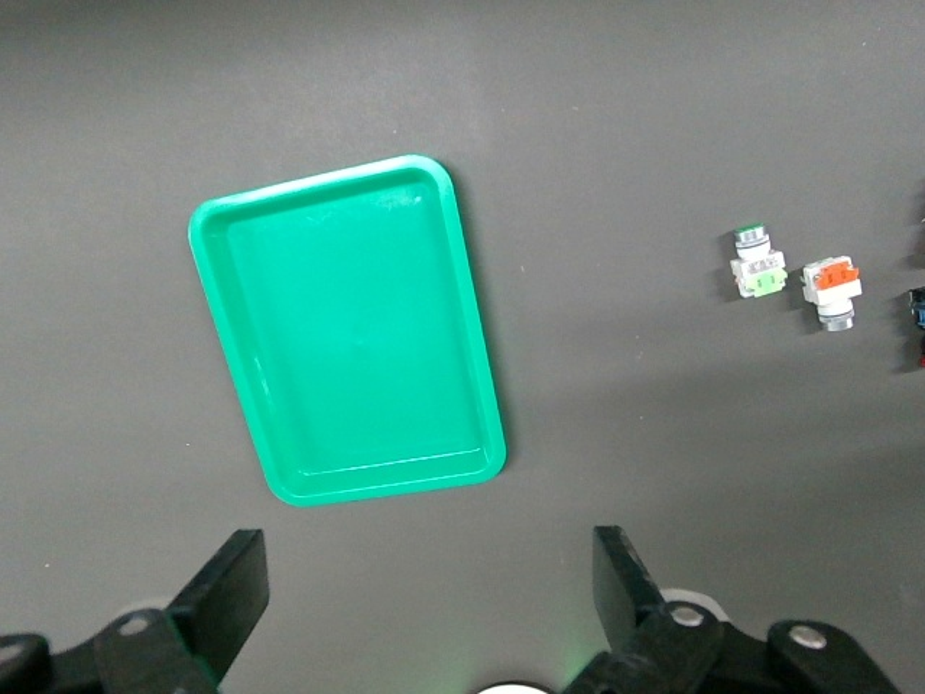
The green tray located at [336, 275] is roughly 260 millimetres across.
